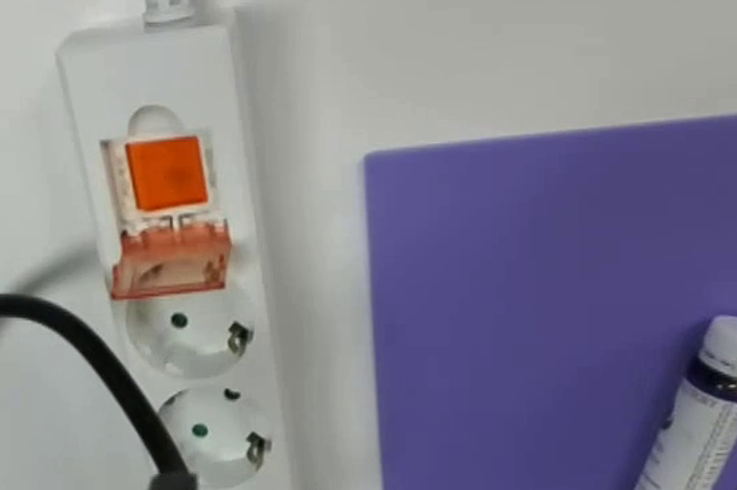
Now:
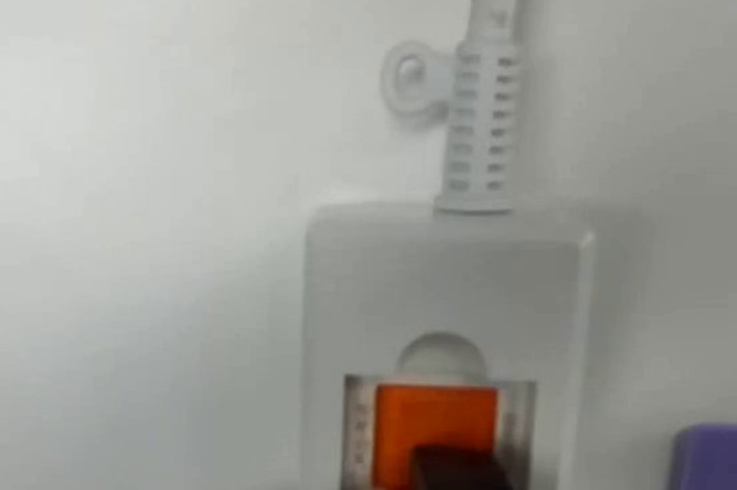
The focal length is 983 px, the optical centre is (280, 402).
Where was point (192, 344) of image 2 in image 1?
[20, 136]
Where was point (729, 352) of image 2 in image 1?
[367, 86]
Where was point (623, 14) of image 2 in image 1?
out of view
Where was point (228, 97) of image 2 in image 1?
out of view
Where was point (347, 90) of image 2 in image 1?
out of view
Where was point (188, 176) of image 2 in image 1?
out of view
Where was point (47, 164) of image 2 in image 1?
out of view
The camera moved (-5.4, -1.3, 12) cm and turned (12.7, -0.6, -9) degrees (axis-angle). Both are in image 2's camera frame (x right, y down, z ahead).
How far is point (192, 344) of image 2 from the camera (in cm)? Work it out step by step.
Same point in image 1: (20, 136)
Lens distortion: small
Without the rotation = (20, 136) rotated by (-12.7, 0.6, 9) degrees = (67, 325)
Shift in x = 67 - 192 = -125 px
Pixels from centre = 67 - 280 = -213 px
Depth = (focal length * move right - pixels from centre * move ahead) / shift = (983 * (-5.4) - (-213) * 12) / (-125) = (-5308.2 - (-2556)) / (-125) = -2752.2 / (-125) = 22.0 cm
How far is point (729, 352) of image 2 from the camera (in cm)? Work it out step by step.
Same point in image 1: (367, 86)
Lens distortion: small
Without the rotation = (367, 86) rotated by (-12.7, 0.6, 9) degrees = (403, 330)
Shift in x = 403 - 729 = -326 px
Pixels from centre = 403 - 280 = 123 px
Depth = (focal length * move right - pixels from centre * move ahead) / shift = (983 * (-5.4) - 123 * 12) / (-326) = (-5308.2 - 1476) / (-326) = -6784.2 / (-326) = 20.8 cm
